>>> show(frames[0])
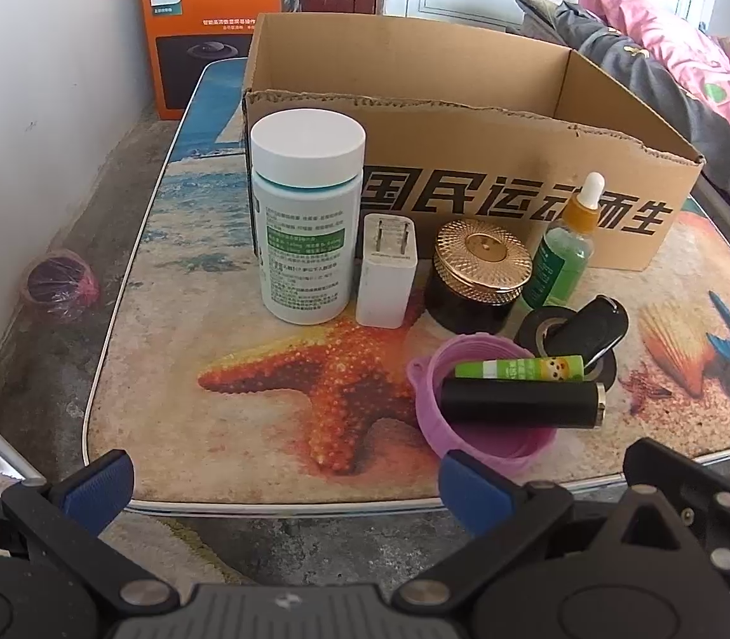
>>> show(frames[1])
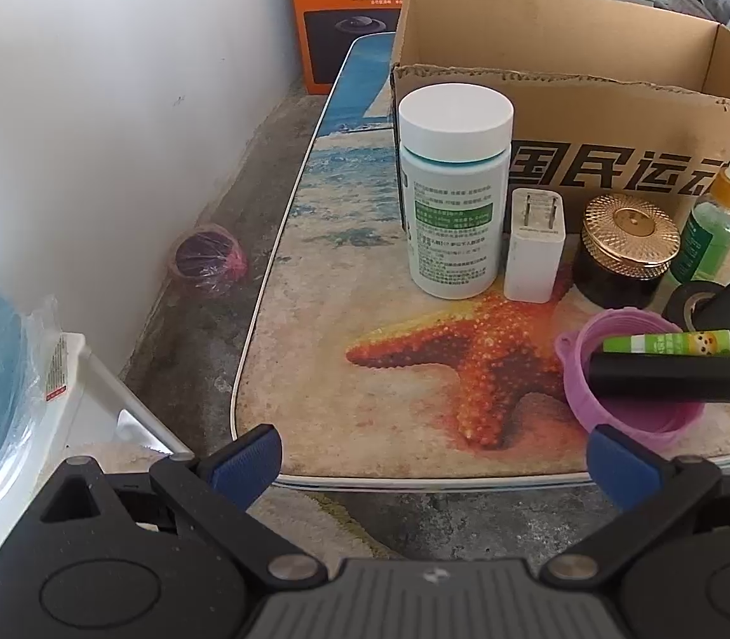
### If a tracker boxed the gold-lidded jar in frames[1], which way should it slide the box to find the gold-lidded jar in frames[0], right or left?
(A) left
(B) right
(A)

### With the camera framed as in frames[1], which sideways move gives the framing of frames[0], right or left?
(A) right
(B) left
(A)

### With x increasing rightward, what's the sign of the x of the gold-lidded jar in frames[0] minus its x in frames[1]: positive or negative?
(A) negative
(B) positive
(A)

